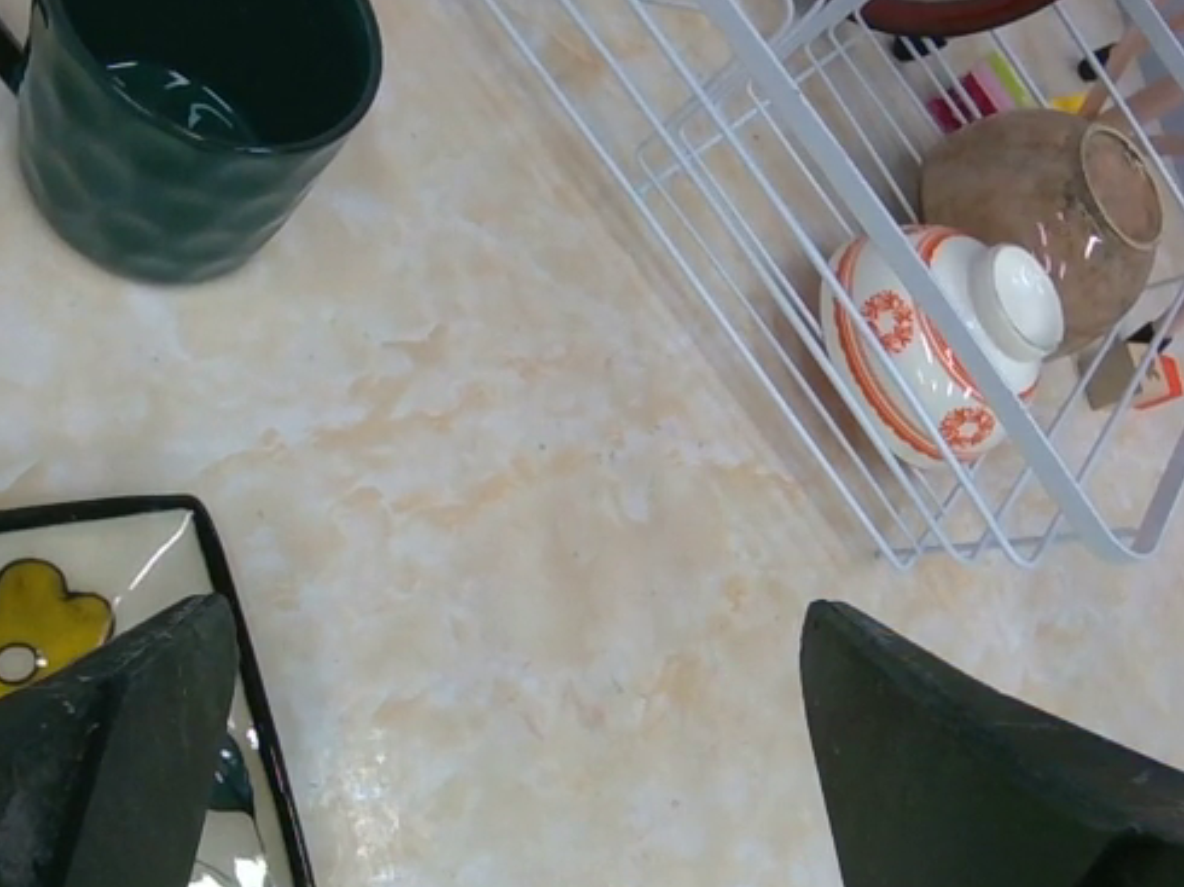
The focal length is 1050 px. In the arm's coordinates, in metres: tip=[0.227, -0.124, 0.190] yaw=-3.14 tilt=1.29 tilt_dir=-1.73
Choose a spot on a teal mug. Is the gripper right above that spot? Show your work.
Teal mug: at (189, 71)
Going straight down, the gripper lands at: (194, 764)
Error right in the image ≈ -0.033 m
Error up in the image ≈ 0.219 m
Image right, in the arm's axes = (cos(yaw), sin(yaw)) = (cos(-3.14), sin(-3.14)) = (-1.000, -0.002)
Image up, in the arm's axes = (-sin(yaw), cos(yaw)) = (0.002, -1.000)
Move = error right × image right + error up × image up = -0.033 × (-1.000, -0.002) + 0.219 × (0.002, -1.000) = (0.033, -0.219) m
New position = tip + move = (0.227, -0.124) + (0.033, -0.219) = (0.260, -0.343) m
Length of the move = √(0.033² + (-0.219)²) = 0.221 m
Lined up (within 0.02 m)? 0.221 ≥ 0.02, so no
